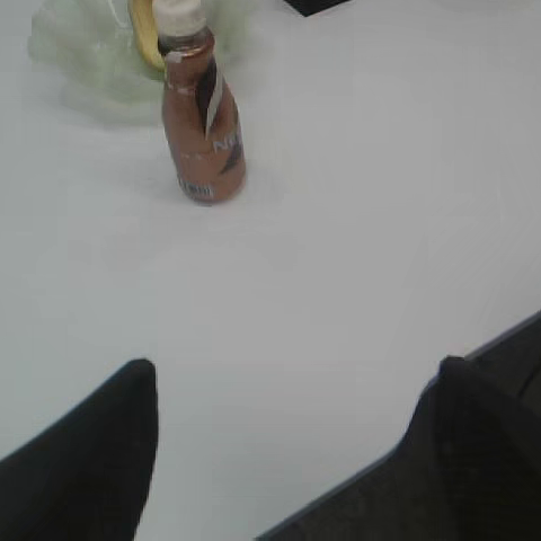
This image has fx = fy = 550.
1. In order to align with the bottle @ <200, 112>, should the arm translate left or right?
Should be left.
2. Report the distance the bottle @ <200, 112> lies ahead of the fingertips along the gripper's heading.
306 millimetres in the pointing direction.
